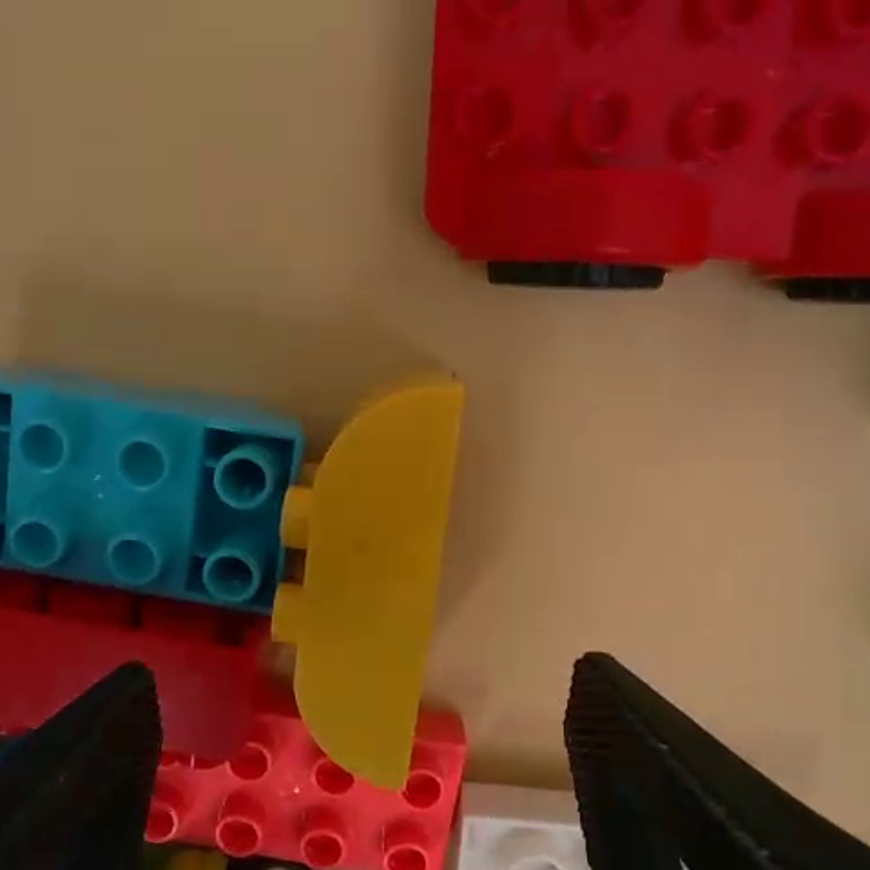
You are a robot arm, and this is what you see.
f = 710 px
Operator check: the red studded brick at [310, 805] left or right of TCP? Left.
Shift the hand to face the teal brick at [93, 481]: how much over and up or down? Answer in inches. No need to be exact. Left by 2 inches, then up by 1 inch.
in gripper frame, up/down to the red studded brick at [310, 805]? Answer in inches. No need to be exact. Down by 2 inches.
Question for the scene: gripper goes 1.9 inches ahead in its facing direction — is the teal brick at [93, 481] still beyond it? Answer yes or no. No.
